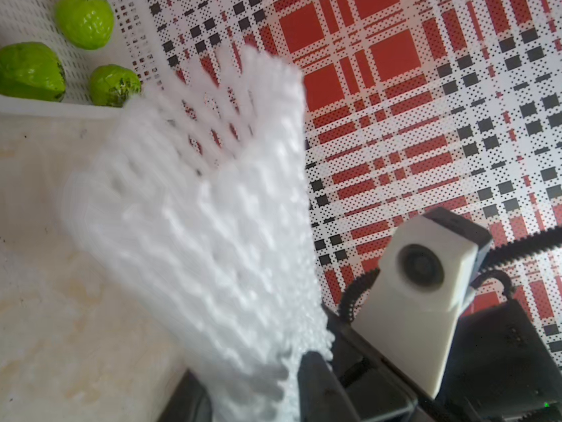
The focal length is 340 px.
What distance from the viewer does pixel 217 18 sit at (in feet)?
2.139

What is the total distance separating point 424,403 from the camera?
0.596ft

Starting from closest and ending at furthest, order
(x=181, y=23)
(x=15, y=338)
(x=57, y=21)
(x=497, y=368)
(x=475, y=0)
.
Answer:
(x=497, y=368) < (x=15, y=338) < (x=57, y=21) < (x=475, y=0) < (x=181, y=23)

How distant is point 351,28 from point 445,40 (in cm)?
16.4

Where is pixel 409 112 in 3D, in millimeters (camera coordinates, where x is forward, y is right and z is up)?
(630, 234, 172)

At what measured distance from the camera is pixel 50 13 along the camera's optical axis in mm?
435

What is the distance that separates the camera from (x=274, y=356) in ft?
0.323

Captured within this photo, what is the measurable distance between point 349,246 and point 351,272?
52 millimetres

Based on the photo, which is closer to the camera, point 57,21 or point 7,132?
point 7,132

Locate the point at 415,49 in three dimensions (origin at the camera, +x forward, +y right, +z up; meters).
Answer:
(0.608, 0.241, 0.274)

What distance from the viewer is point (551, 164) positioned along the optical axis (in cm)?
61.3

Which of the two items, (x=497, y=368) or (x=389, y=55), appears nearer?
(x=497, y=368)

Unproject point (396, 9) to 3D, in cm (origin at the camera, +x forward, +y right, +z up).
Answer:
(60.0, 20.6, 34.1)

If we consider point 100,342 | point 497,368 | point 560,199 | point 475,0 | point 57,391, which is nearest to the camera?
point 497,368

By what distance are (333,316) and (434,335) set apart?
5.3 cm

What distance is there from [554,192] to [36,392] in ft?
2.584

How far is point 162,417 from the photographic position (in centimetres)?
7.2

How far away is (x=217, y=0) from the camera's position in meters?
0.645

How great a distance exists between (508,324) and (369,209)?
44.1 cm

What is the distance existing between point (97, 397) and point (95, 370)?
0.083 feet

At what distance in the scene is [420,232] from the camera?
166mm

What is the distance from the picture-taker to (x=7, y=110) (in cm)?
24.1

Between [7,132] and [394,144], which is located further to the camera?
[394,144]
